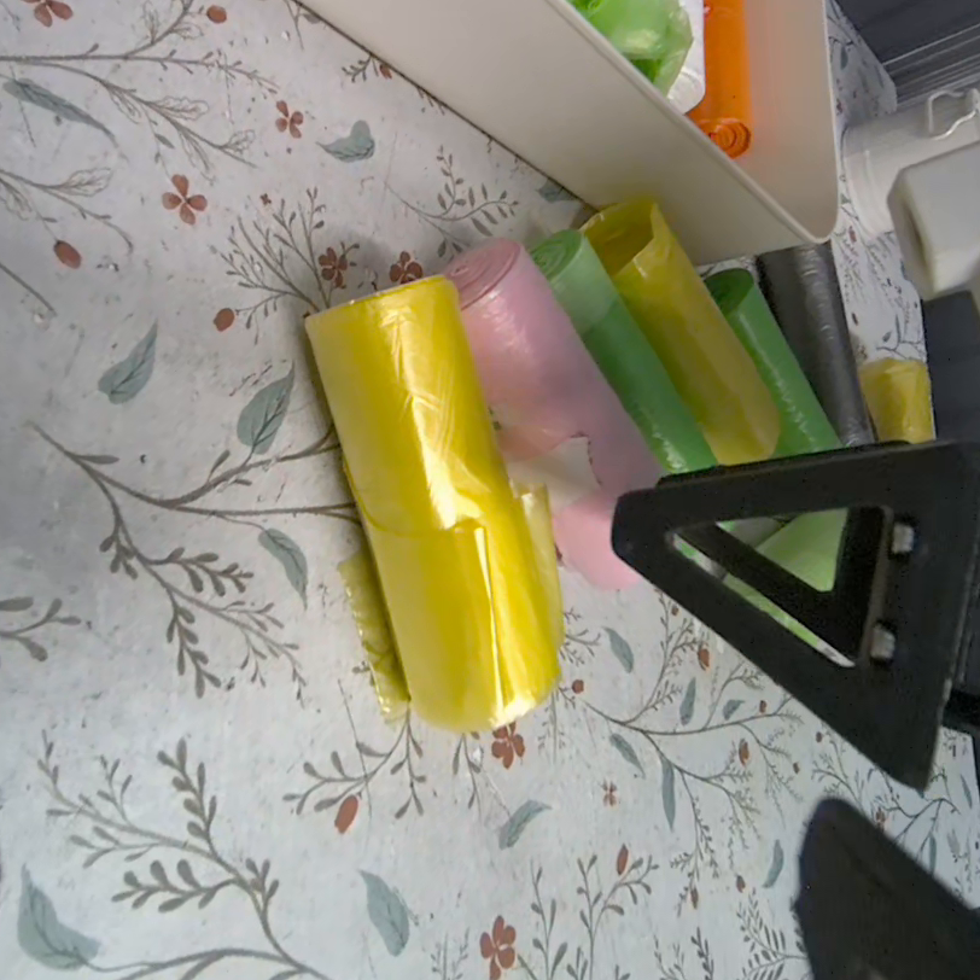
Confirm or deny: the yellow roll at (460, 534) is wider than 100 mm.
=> No
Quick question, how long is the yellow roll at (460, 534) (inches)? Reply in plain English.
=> Along its longest axis, the yellow roll at (460, 534) measures 5.0 in.
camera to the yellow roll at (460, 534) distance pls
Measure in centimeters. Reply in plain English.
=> Looking through the camera, the yellow roll at (460, 534) is about 24.3 cm away.
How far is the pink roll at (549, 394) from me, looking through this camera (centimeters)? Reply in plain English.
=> Seen from the camera, the pink roll at (549, 394) lies at a depth of 28.7 cm.
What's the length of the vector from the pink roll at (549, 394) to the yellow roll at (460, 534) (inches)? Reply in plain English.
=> Measured point to point, the pink roll at (549, 394) and the yellow roll at (460, 534) are 2.7 in apart.
